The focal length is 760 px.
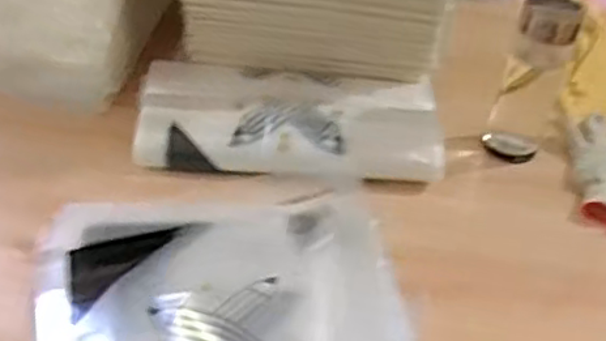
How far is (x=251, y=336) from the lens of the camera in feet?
1.985

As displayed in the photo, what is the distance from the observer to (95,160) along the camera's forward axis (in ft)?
3.300

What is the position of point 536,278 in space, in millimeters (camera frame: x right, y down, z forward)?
(248, 115, 806)

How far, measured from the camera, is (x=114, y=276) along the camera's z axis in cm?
68.9

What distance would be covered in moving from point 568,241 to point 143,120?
485 millimetres

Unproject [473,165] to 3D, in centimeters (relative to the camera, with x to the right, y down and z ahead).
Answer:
(20.6, -0.6, 92.0)

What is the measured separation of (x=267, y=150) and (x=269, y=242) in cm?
14.5

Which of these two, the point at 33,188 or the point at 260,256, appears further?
the point at 33,188

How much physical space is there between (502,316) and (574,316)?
74 mm

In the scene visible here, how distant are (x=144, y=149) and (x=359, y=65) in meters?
0.321

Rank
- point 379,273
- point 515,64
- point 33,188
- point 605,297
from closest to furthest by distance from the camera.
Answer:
point 379,273 < point 605,297 < point 515,64 < point 33,188

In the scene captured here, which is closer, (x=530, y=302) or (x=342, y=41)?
(x=530, y=302)

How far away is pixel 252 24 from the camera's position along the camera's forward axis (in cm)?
94.2

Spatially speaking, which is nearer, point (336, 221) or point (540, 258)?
point (336, 221)

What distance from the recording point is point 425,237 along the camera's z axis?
2.733 feet

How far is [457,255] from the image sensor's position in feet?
2.696

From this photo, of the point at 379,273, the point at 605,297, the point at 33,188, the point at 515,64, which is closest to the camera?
the point at 379,273

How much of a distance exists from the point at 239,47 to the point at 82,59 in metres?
0.191

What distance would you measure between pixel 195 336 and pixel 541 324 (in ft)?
1.208

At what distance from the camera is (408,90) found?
0.928 meters

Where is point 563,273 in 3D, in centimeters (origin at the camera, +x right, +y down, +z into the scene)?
(27.8, 11.0, 80.9)

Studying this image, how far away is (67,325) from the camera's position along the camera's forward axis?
2.099 ft

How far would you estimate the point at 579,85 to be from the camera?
3.456ft
